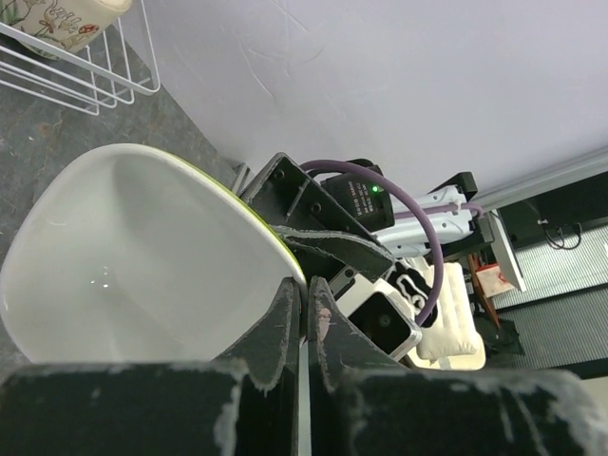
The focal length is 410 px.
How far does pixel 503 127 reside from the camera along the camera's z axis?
0.723 meters

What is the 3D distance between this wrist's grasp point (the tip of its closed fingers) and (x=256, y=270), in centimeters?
2.4

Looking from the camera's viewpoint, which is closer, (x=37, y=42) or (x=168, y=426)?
(x=168, y=426)

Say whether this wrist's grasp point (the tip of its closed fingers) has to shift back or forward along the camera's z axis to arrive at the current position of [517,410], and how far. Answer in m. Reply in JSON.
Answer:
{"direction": "back", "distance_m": 0.119}

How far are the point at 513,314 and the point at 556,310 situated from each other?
1.267 ft

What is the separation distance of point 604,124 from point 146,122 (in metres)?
0.766

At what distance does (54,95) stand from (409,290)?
864 mm

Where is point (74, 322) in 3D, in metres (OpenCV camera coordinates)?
(-0.097, 0.040, 0.174)

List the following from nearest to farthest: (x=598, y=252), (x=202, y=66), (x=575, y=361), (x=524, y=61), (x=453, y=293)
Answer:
(x=524, y=61), (x=202, y=66), (x=453, y=293), (x=575, y=361), (x=598, y=252)

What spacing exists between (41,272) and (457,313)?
2.052 meters

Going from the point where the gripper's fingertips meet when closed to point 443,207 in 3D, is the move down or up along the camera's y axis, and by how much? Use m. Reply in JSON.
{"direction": "up", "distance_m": 0.043}

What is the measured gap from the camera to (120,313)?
18.1cm

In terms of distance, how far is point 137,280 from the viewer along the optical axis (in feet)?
0.590

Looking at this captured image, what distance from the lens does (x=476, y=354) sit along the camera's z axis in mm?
2023

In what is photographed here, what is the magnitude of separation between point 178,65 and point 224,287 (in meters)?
0.652

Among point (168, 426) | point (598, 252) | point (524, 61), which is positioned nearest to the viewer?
point (168, 426)

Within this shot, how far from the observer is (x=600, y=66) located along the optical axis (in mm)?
634

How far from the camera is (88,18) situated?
45.0cm

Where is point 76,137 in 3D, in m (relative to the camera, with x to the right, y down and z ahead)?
(-0.288, -0.115, 0.521)

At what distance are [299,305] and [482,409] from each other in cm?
8.4

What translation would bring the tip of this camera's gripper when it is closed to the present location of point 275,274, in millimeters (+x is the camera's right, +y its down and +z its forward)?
(-11, -2, 7)

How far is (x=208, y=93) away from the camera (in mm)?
747

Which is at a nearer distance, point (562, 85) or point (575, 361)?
point (562, 85)

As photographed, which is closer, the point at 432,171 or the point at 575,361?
the point at 432,171

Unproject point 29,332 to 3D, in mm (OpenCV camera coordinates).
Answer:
(-110, 42, 165)

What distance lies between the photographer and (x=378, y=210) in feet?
1.114

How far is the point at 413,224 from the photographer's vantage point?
459mm
